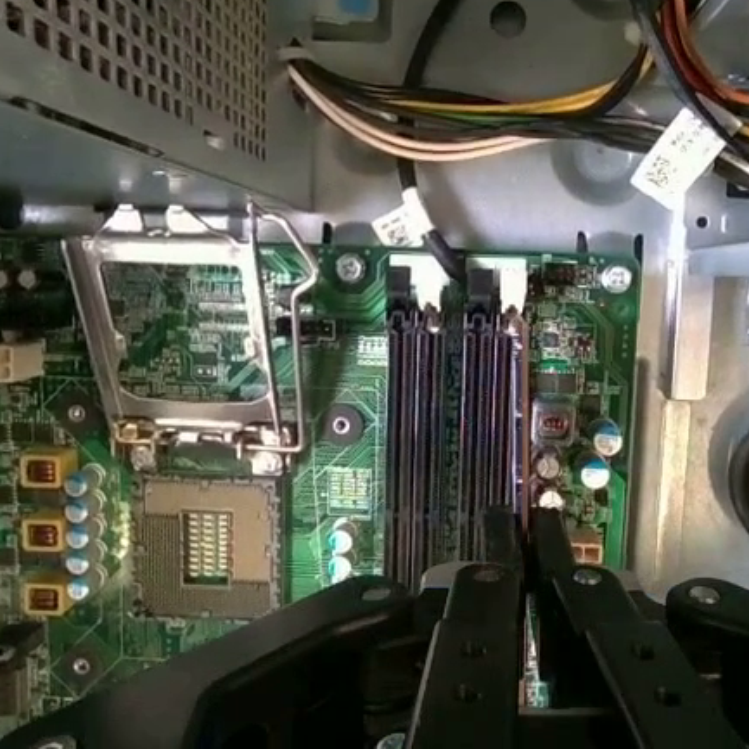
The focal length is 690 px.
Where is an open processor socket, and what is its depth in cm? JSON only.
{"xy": [199, 544], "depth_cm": 19.3}
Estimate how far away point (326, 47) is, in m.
0.188
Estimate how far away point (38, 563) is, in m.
0.193
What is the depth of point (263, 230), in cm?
17.6
